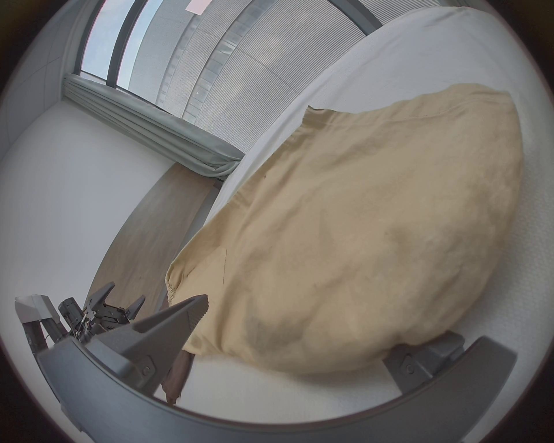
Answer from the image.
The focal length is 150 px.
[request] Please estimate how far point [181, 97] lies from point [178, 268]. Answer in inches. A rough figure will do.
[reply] approx 52 in
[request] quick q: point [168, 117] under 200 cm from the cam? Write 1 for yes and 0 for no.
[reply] 1
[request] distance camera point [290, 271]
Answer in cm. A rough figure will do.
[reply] Maybe 9 cm.
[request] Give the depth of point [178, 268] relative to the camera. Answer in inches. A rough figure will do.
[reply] 11 in from the camera.
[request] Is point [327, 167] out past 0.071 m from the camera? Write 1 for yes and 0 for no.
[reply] 1
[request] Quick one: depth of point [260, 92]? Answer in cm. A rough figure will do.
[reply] About 82 cm from the camera.
